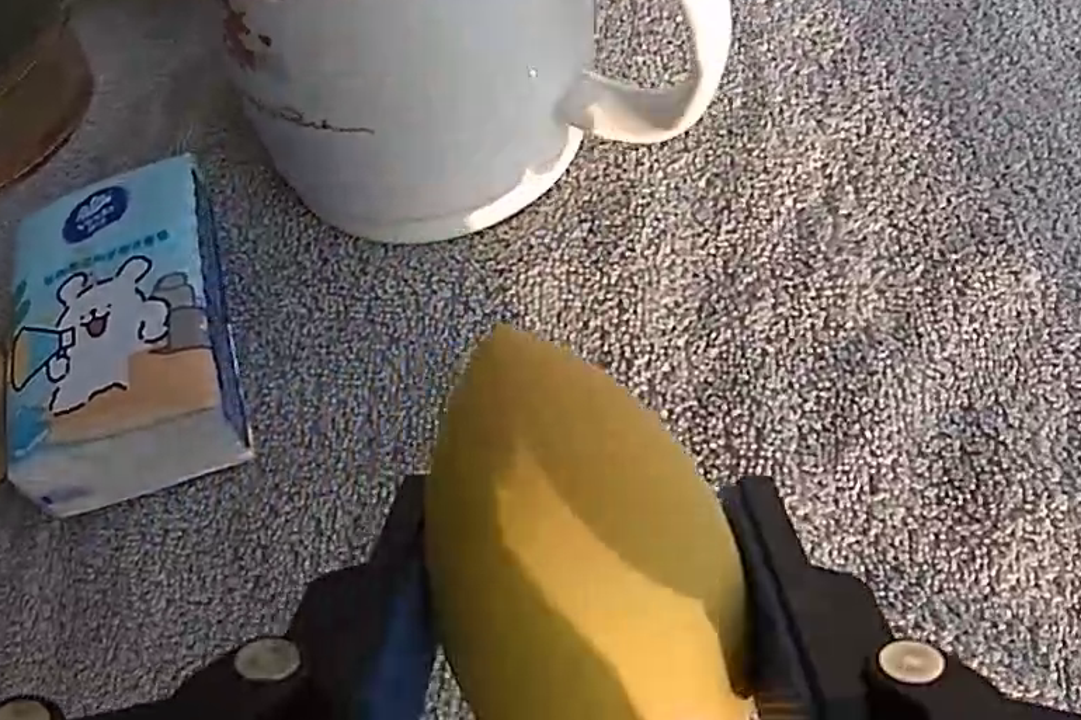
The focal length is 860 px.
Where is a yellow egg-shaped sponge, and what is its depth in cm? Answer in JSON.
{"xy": [586, 578], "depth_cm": 8.8}
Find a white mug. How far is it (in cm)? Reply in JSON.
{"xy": [407, 14], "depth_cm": 15.3}
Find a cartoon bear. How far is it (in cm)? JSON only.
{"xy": [110, 317], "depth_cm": 16.5}
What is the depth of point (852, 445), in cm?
17.0
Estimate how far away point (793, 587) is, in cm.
9.1
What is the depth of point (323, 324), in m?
0.195
